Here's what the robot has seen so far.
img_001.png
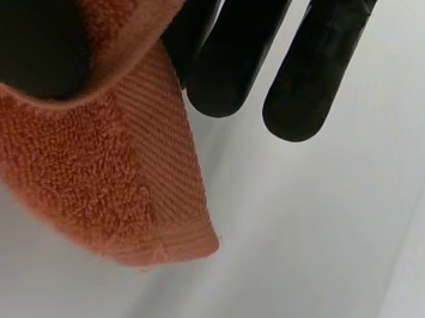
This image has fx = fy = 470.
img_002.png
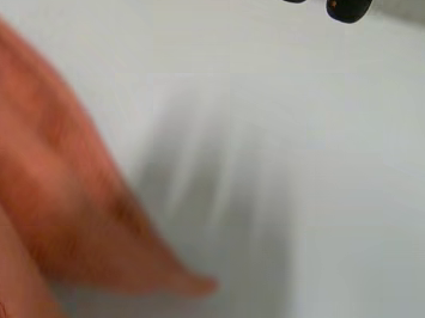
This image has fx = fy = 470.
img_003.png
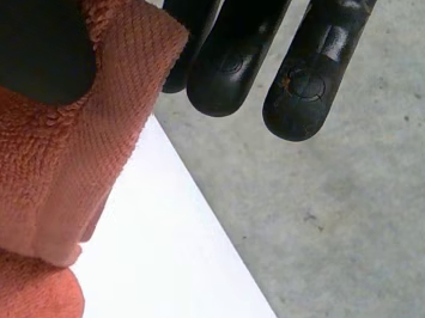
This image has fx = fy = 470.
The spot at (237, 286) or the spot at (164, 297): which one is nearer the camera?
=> The spot at (164, 297), I think.
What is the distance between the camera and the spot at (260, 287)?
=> About 26 inches from the camera.
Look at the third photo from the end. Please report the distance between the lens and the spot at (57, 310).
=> It's about 7 inches away.
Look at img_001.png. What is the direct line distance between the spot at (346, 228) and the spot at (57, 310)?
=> Best guess: 6 inches.
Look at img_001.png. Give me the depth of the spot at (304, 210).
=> 10 inches from the camera.
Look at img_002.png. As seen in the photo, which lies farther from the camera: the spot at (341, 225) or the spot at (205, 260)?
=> The spot at (341, 225) sits farther back.
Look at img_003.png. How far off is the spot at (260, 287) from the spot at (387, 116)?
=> 11 inches or so.
